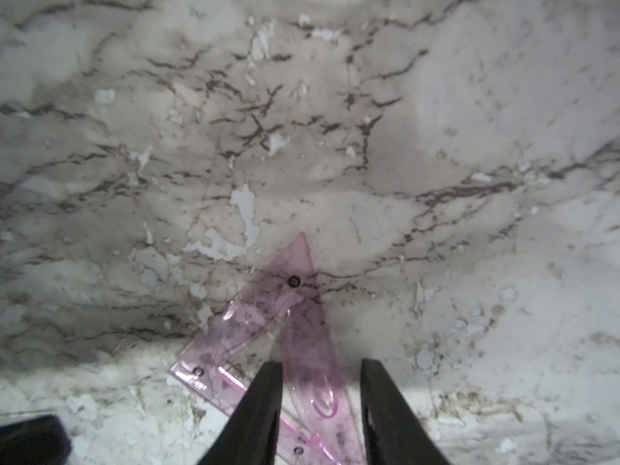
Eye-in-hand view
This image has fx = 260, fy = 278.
<question>From where this photo was taken, how far away is point (188, 314)? Answer in centimetres. Round it.</question>
<answer>approximately 9 cm</answer>
<question>How far into the scene is point (86, 286), counting from the camera? Answer in centimetres. Round it.</question>
<answer>approximately 9 cm</answer>
<question>distance between point (188, 314) and point (341, 395)? Answer in centimetres. Round it.</question>
<answer>approximately 6 cm</answer>
